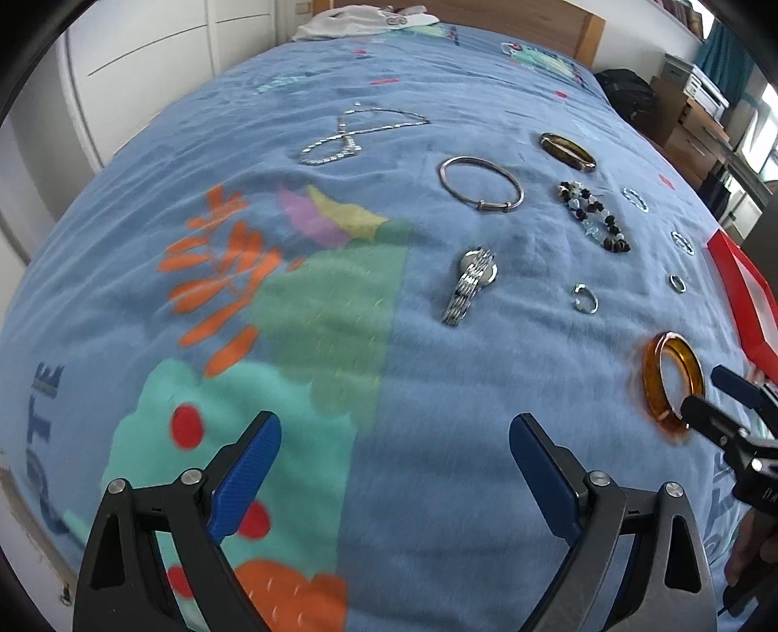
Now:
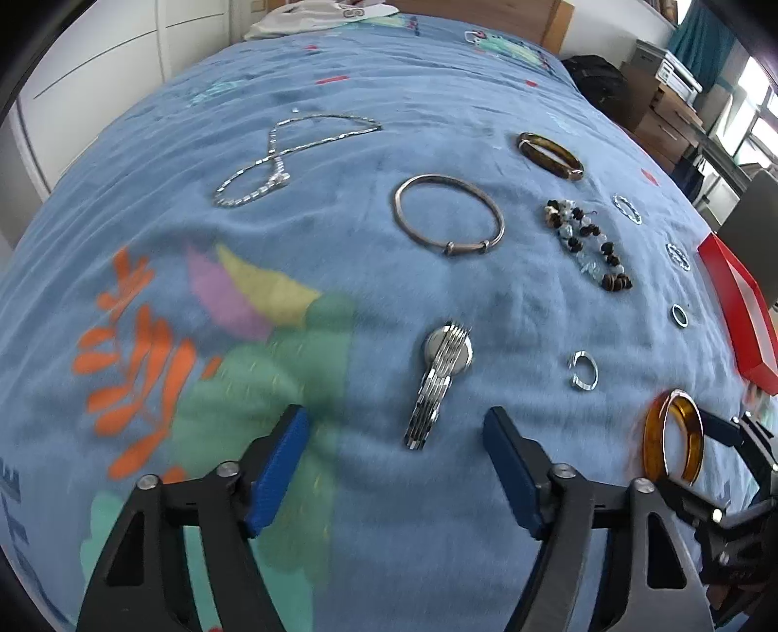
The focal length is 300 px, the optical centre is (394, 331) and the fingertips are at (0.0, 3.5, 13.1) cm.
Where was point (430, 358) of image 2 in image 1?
[464, 268]
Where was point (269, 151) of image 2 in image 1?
[339, 131]
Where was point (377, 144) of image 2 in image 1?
[426, 133]
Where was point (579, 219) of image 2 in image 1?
[587, 197]
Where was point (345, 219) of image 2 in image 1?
[406, 177]
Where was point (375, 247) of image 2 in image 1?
[426, 197]
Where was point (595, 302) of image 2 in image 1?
[597, 255]
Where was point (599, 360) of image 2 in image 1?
[599, 295]
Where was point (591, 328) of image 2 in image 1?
[592, 272]
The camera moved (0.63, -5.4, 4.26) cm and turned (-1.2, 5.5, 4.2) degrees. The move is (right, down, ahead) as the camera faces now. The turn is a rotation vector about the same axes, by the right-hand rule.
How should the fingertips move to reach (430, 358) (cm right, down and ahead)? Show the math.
Match in image 1: (464, 268)
Lens distortion: small
Without the rotation = (464, 268) rotated by (1.2, -5.5, -4.2) degrees = (430, 259)
Disparity in y = 259 - 358 = -99 px
Pixels from centre = 259 - 331 = -72 px
Depth = (focal length · move down - pixels from centre · move ahead) / disparity = (300 · (-5.4) - (-72) · 4.26) / (-99) = (-1620 - (-306.72)) / (-99) = -1313.28 / (-99) = 13.3 cm
Right of the camera = (x - centre x) · depth / focal length = (430 - 394) · 13.3 / 300 = 1.6 cm
Down from the camera = (y - centre y) · depth / focal length = (358 - 331) · 13.3 / 300 = 1.2 cm
Offset = (right, down, depth) - fingertips = (1.6, 1.2, 13.3) - (0.0, 3.5, 13.1) = (1.6, -2.3, 0.2) cm
Between the fingers? no
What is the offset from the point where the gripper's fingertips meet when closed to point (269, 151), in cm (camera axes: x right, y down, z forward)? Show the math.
Match in image 1: (339, 131)
Lens distortion: too large to triangulate
Depth ≈ 17.8 cm
Right of the camera ≈ -9.3 cm
Down from the camera ≈ -13.2 cm
Offset = (right, down, depth) - fingertips = (-9.3, -13.2, 17.8) - (0.0, 3.5, 13.1) = (-9.3, -16.7, 4.7) cm
Between the fingers? no
